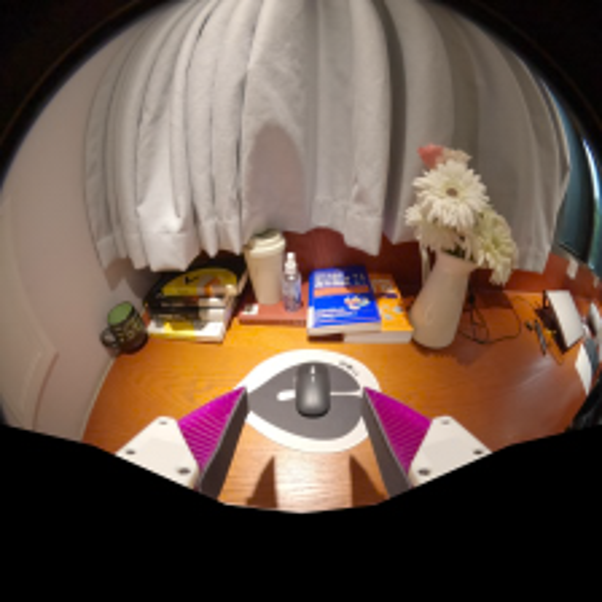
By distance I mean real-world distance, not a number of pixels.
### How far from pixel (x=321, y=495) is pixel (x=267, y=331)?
~0.357 meters

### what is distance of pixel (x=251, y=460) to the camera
~0.294 meters

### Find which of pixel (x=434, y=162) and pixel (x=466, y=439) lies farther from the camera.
pixel (x=434, y=162)

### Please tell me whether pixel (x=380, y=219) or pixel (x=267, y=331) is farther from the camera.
pixel (x=267, y=331)

